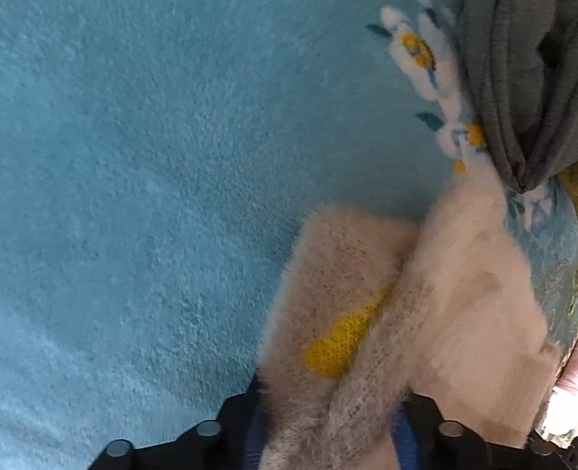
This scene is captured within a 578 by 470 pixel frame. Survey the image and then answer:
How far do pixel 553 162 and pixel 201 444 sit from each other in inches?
8.82

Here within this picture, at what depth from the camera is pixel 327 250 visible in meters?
0.112

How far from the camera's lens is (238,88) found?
4.01 inches

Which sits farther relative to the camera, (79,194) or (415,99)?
(415,99)

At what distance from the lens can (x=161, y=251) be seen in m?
0.103

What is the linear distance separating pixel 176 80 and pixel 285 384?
11.3 cm

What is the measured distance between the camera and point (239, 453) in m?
0.065

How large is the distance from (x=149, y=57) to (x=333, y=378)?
129mm

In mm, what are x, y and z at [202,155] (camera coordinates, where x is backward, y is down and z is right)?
(-103, -28, -30)

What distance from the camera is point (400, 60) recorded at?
4.84 inches

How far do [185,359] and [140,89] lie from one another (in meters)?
0.102

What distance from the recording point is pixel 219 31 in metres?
0.093

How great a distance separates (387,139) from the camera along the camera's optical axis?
130 mm

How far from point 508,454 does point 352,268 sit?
0.081 m

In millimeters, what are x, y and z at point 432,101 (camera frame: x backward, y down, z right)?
(-135, -69, 69)

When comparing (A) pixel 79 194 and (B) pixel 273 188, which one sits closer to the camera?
(A) pixel 79 194

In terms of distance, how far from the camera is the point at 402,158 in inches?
5.30

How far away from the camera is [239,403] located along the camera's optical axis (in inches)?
3.52

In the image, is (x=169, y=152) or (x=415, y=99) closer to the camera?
(x=169, y=152)

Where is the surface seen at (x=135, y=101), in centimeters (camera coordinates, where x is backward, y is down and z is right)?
(-8.9, -4.6, -5.2)

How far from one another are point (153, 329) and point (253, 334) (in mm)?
41
